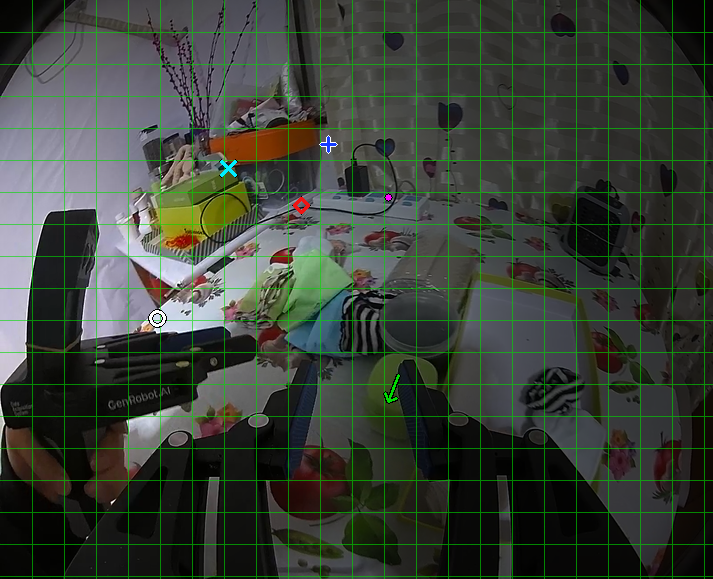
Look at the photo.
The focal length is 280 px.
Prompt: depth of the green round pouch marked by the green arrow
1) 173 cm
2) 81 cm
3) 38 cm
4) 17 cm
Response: 4)

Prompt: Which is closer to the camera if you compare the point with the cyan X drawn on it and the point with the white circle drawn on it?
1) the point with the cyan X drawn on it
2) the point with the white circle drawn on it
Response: 2)

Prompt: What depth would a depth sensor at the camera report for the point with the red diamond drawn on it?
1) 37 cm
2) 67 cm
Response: 2)

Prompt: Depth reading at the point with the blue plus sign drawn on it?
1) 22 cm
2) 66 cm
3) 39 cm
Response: 2)

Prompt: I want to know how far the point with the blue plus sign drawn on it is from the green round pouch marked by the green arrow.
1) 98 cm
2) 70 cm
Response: 2)

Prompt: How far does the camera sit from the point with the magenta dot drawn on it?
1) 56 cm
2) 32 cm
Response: 1)

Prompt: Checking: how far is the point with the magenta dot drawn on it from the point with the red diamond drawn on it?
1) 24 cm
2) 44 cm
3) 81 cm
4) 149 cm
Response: 1)

